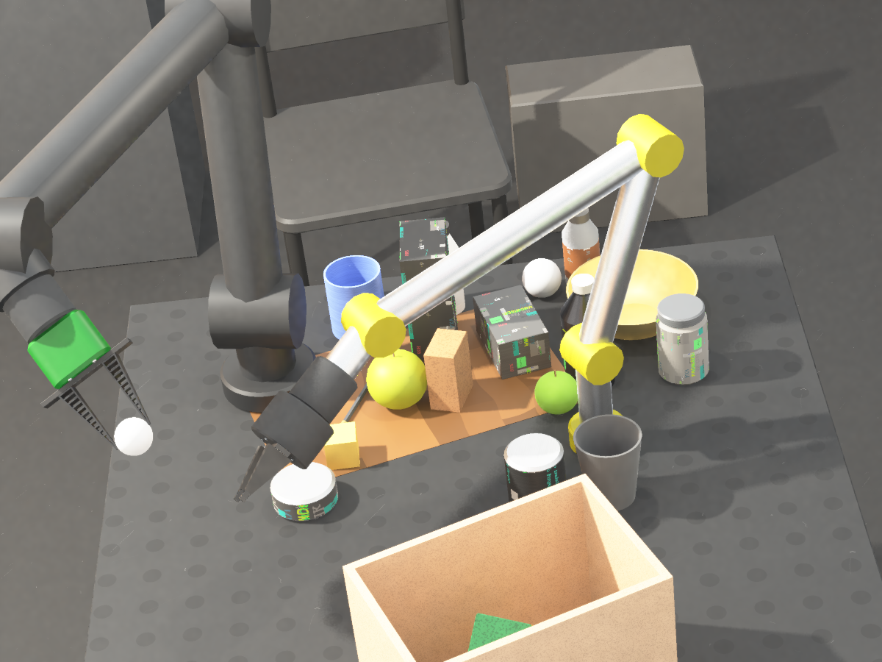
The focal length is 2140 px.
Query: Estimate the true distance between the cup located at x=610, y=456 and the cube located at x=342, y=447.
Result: 1.2 ft
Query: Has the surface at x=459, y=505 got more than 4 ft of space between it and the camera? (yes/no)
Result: yes
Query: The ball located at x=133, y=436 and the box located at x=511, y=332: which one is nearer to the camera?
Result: the ball
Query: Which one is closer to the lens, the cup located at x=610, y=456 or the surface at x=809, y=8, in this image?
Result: the cup located at x=610, y=456
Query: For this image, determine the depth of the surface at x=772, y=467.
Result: 9.0 ft
